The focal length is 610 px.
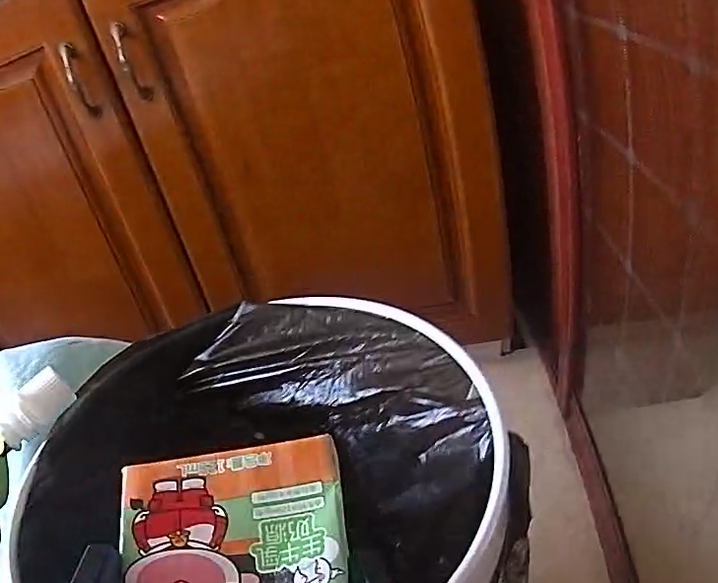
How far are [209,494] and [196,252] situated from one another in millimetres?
757

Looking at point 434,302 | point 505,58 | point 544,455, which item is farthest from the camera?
point 434,302

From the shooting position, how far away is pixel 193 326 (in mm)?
294

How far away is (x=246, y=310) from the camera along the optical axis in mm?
291

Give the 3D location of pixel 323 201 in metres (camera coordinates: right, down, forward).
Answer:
(-0.045, -0.121, 0.813)

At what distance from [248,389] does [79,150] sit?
1.973 ft

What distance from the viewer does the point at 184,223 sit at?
81.4 centimetres

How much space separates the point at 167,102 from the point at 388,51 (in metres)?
0.279

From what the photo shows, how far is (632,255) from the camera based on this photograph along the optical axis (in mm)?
542

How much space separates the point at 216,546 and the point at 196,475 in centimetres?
1.8

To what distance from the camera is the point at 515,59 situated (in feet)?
2.450

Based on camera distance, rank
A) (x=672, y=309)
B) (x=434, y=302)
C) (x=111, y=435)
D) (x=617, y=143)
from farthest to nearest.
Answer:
(x=434, y=302)
(x=617, y=143)
(x=672, y=309)
(x=111, y=435)

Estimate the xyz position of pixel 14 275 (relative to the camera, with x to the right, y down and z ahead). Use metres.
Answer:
(-0.526, -0.041, 0.835)

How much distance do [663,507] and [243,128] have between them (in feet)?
2.106

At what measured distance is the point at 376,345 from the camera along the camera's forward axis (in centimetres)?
26.7

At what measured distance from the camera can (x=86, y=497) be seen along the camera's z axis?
242mm

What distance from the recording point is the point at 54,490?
0.757 ft

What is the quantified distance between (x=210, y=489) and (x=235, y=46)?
0.676m

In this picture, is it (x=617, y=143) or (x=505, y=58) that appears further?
(x=505, y=58)

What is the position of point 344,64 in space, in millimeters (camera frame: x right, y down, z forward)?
(-7, -279, 713)

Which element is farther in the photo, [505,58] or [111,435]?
[505,58]

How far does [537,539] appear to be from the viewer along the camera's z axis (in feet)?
2.318

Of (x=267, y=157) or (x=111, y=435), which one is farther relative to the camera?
(x=267, y=157)
